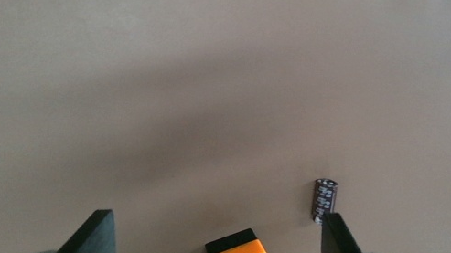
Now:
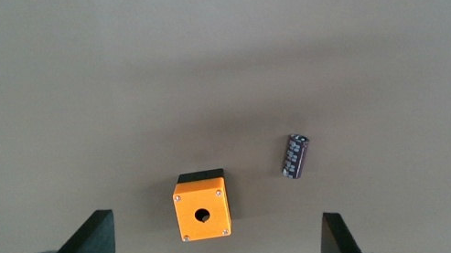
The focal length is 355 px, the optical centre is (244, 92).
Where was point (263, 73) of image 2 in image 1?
[286, 121]
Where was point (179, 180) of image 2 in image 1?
[209, 251]
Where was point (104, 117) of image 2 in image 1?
[117, 193]
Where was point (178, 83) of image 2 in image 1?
[200, 143]
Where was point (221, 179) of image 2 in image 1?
[258, 242]
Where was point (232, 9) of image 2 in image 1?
[252, 58]
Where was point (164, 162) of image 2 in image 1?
[188, 232]
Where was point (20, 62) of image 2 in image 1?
[7, 143]
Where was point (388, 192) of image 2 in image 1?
[408, 220]
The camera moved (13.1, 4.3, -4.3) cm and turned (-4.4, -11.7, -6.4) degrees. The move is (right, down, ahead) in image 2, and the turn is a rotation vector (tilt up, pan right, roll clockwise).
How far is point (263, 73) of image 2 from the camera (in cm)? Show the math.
In image 1: (286, 121)
Lens distortion: small
Without the rotation = (286, 121) rotated by (4.4, 11.7, 6.4) degrees = (360, 103)
Parallax in x = 360 - 263 = 97 px
Pixels from centre = 360 - 244 = 116 px
Depth = (focal length * move right - pixels from centre * move ahead) / parallax = (355 * 13.1 - 116 * (-4.3)) / 97 = (4650.5 - (-498.8)) / 97 = 5149.3 / 97 = 53.1 cm
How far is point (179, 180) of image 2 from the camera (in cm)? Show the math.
In image 1: (209, 251)
Lens distortion: small
Without the rotation = (209, 251) rotated by (4.4, 11.7, 6.4) degrees = (266, 218)
Parallax in x = 266 - 179 = 87 px
Pixels from centre = 266 - 244 = 22 px
Depth = (focal length * move right - pixels from centre * move ahead) / parallax = (355 * 13.1 - 22 * (-4.3)) / 87 = (4650.5 - (-94.6)) / 87 = 4745.1 / 87 = 54.5 cm
